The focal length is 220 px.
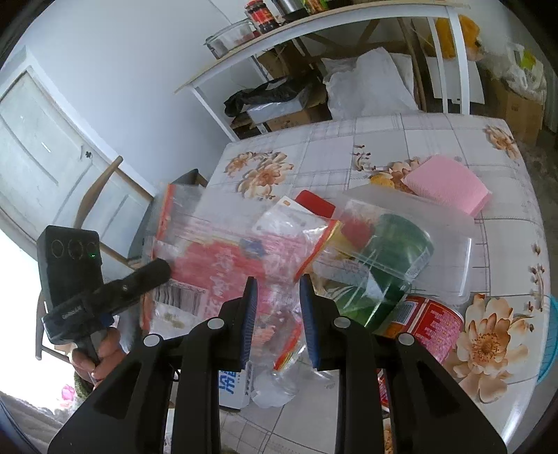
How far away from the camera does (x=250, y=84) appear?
1.456m

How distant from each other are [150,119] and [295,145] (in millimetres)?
1273

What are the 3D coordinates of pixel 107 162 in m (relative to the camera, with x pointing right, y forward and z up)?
(-1.236, 1.152, 0.500)

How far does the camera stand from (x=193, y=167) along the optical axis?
1496 millimetres

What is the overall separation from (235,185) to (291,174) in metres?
0.141

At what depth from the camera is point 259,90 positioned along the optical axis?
3.130 ft

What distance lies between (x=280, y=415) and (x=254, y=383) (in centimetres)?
6.6

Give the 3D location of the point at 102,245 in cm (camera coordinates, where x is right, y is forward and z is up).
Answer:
(-70.4, 65.7, -5.8)

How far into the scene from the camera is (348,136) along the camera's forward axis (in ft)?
1.240

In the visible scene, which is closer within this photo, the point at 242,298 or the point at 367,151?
the point at 242,298

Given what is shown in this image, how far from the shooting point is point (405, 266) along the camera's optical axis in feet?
0.517

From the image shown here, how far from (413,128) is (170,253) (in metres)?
0.422

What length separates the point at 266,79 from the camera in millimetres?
1202

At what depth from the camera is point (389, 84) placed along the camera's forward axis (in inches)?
32.68

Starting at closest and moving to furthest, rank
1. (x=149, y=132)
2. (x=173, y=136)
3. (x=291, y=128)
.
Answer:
1. (x=291, y=128)
2. (x=149, y=132)
3. (x=173, y=136)

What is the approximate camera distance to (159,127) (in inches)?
47.47

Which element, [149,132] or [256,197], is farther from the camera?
[149,132]

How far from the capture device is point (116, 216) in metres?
1.302

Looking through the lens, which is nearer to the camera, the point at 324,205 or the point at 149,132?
the point at 324,205

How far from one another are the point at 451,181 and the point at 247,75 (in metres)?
1.739

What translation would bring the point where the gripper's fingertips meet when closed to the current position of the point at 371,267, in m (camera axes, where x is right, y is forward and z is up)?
(0.079, 0.037, 0.006)

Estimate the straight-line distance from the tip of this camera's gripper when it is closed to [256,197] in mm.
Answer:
297

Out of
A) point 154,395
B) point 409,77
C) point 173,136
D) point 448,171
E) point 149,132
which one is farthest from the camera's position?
point 173,136

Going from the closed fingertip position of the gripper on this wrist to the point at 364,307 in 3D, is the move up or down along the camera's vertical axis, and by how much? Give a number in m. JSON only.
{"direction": "down", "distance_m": 0.024}

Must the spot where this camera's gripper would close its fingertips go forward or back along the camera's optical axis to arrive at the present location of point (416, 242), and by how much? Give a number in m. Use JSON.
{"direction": "forward", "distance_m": 0.029}

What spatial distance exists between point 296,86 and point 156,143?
39.42 inches

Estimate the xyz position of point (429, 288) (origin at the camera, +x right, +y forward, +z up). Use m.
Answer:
(0.163, 0.180, -0.061)
